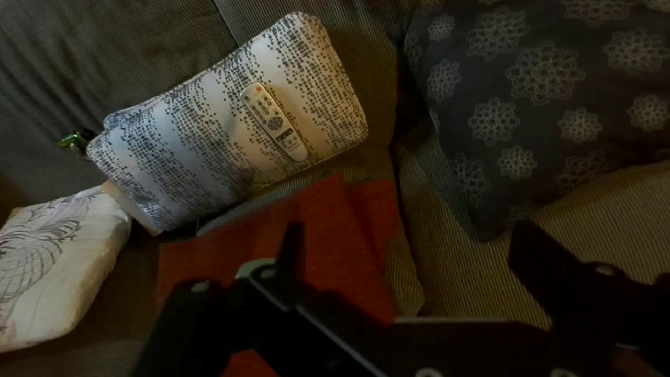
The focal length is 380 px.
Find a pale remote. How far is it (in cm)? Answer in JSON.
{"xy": [254, 96], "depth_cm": 68.5}
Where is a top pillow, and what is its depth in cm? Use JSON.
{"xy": [540, 72], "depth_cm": 58.7}
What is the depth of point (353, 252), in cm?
62.9
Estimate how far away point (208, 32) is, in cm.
79.2
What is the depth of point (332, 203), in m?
0.69
